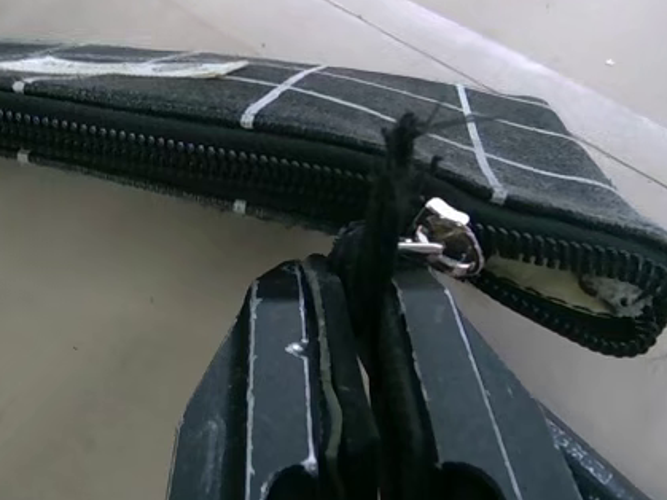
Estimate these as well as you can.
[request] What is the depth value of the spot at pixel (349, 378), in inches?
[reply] Around 2.6 inches.
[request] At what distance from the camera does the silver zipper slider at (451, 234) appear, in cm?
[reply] Looks like 9.3 centimeters.
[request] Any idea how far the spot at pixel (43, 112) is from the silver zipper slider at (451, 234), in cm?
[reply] They're about 7.8 centimeters apart.
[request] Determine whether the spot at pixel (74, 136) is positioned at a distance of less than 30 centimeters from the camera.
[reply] Yep.
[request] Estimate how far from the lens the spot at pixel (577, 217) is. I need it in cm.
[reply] Around 9.9 centimeters.
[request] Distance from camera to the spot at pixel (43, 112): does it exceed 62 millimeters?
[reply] Yep.
